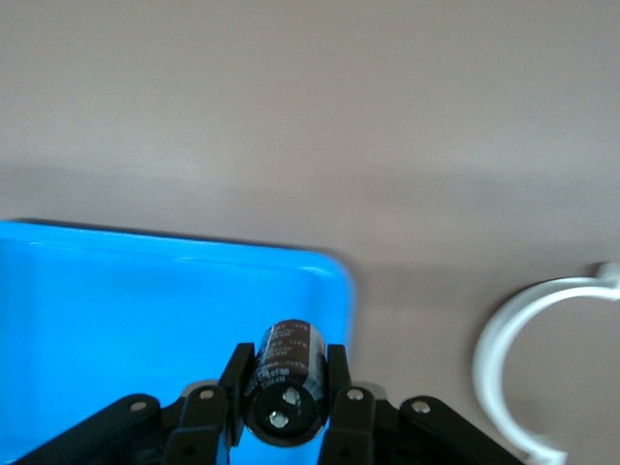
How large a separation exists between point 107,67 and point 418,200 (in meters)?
0.28

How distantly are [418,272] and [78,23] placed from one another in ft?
1.14

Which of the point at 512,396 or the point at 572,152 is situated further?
the point at 512,396

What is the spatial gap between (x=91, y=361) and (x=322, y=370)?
11.95 inches

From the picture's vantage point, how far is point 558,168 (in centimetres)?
31.7

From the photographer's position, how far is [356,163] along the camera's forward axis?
31.6 cm

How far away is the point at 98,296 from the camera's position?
33.3 cm

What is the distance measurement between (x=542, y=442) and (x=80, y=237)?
17.31 inches

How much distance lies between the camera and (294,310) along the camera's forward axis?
0.33 meters

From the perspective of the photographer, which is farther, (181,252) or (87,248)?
(87,248)

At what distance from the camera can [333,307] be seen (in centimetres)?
30.8

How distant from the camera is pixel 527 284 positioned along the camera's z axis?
1.092 ft

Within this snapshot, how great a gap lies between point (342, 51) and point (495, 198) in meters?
0.18

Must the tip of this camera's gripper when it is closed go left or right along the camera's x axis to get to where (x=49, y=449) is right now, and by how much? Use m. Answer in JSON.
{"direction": "left", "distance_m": 0.054}

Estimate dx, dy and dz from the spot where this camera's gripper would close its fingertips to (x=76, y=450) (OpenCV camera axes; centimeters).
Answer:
(-4.7, -1.0, -7.4)

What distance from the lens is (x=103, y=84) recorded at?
30.7cm

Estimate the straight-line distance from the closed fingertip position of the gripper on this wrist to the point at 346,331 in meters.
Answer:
0.15

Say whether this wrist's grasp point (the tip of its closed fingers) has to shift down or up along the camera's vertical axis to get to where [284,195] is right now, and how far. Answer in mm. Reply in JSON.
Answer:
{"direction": "up", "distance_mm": 98}

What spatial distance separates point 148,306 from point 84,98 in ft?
0.60

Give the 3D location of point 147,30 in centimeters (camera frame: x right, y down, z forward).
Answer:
(-13.4, -16.7, 30.0)

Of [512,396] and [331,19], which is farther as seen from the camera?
[512,396]

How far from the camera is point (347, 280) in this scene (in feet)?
0.99

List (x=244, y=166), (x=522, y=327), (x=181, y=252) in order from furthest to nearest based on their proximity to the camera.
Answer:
(x=522, y=327), (x=244, y=166), (x=181, y=252)

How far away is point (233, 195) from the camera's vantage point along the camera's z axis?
0.32m

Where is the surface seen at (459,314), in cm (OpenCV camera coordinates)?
(13.2, 7.0, 33.7)

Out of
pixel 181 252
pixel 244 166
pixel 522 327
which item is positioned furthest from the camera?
pixel 522 327

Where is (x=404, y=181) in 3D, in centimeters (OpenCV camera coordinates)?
(7.8, -4.7, 31.9)
